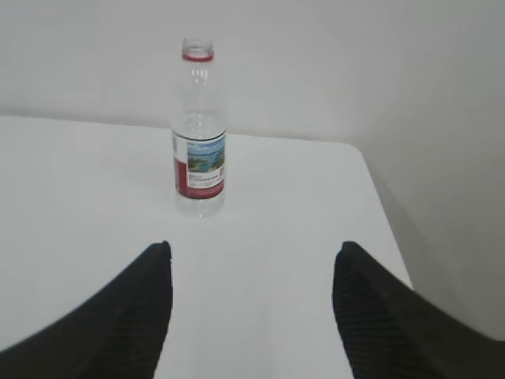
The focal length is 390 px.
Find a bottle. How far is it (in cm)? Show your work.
Pixel: (199, 126)
Edges: (172, 127), (225, 127)
Apparent size = 225 - 172 = 53 px
Physical size ≈ 5.9 cm
Depth = focal length × physical size / apparent size = 390 × 5.9 / 53 = 43.4 cm
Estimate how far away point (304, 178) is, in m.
0.584
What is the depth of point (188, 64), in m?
0.381
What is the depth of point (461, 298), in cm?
98.7
